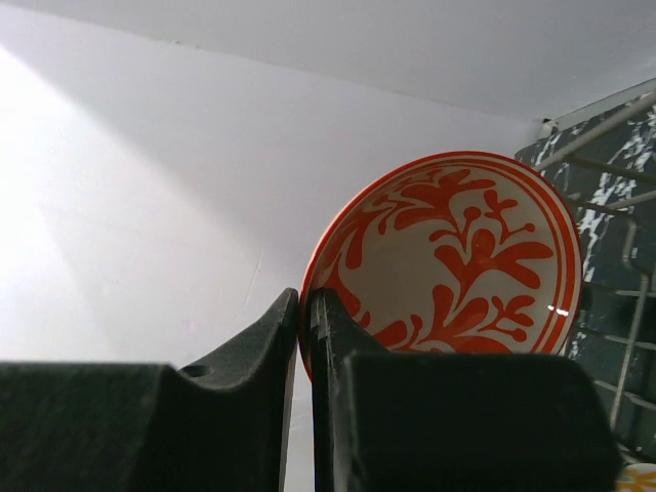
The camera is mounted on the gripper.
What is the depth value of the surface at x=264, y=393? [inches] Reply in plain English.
The surface at x=264, y=393 lies at roughly 2.7 in from the camera.
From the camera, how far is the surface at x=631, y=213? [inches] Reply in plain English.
The surface at x=631, y=213 lies at roughly 10.6 in from the camera.
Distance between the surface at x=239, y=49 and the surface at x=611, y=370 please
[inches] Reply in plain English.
distance from the surface at x=239, y=49 to the surface at x=611, y=370 is roughly 22.4 in
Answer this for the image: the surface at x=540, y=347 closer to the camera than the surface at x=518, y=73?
yes
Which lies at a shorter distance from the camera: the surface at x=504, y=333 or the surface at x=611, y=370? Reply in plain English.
In this photo, of the surface at x=504, y=333 and the surface at x=611, y=370, the one closer to the camera is the surface at x=504, y=333.
